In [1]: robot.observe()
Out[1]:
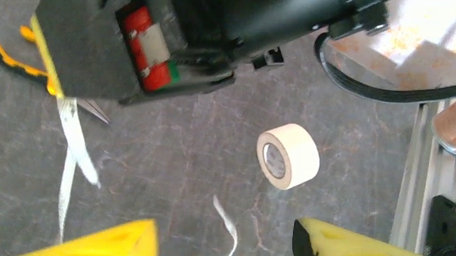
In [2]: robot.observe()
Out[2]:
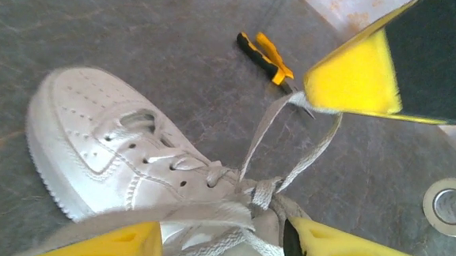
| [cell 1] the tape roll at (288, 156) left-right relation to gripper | Right. |
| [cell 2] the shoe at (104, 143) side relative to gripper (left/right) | Left. |
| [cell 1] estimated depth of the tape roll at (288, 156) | 31.7 centimeters. |
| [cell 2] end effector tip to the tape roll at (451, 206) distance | 40.4 centimeters. |
